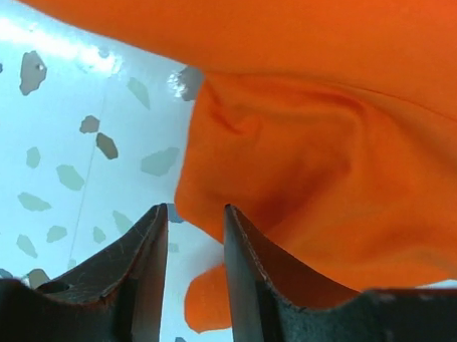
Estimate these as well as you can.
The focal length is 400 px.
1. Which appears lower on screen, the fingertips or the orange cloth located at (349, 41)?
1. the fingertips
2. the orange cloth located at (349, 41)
1.
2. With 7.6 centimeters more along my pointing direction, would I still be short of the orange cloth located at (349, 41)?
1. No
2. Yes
1.
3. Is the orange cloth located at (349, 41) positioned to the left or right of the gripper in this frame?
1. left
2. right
2.
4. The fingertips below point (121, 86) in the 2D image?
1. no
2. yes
2.
